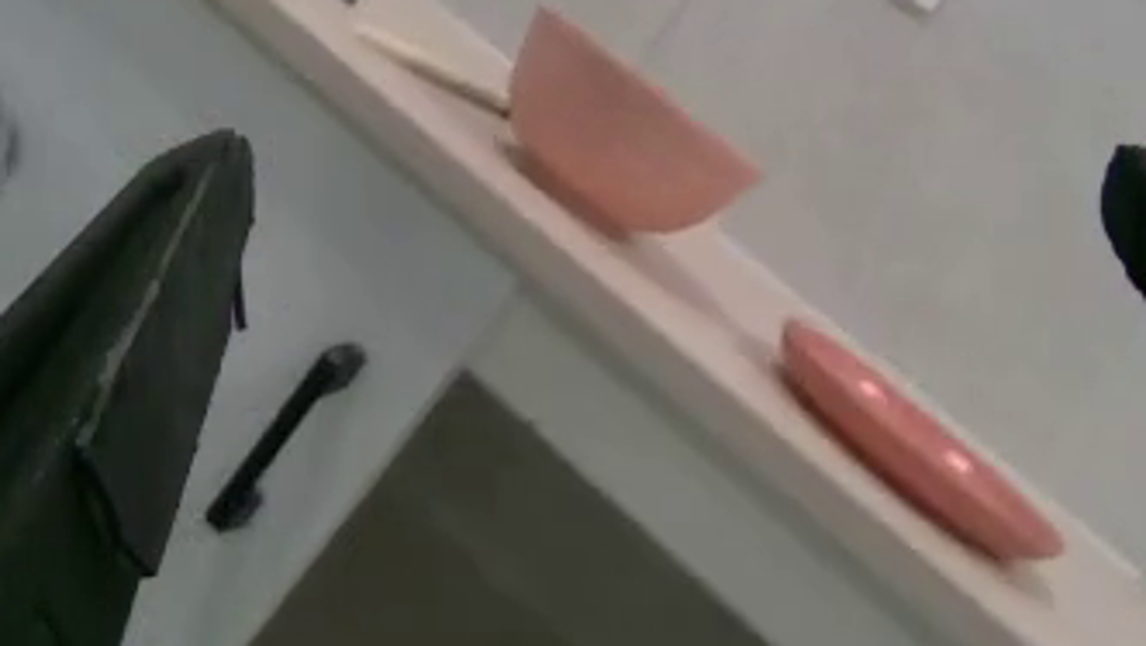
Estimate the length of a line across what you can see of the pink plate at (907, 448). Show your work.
Actual size ≈ 15.5 cm
Opposite edges: (780, 342), (1040, 559)
Size in pixels = √((1040 - 780)² + (559 - 342)²) = 339 px
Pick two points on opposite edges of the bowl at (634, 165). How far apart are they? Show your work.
Actual size ≈ 12.4 cm
Opposite edges: (514, 70), (704, 220)
Size in pixels = √((704 - 514)² + (220 - 70)²) = 242 px
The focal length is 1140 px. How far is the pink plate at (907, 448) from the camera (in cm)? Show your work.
Distance = focal length · actual size / size in pixels = 1140 · 15.5 / 339 = 52.1 cm
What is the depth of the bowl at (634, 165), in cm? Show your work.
Distance = focal length · actual size / size in pixels = 1140 · 12.4 / 242 = 58.4 cm
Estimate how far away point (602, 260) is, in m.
0.526
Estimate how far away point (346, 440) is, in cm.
51.8
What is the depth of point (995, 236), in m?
0.978
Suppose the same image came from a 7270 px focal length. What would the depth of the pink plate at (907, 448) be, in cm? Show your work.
Distance = focal length · actual size / size in pixels = 7270 · 15.5 / 339 = 332.4 cm
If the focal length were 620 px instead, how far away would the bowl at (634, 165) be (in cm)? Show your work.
Distance = focal length · actual size / size in pixels = 620 · 12.4 / 242 = 31.8 cm
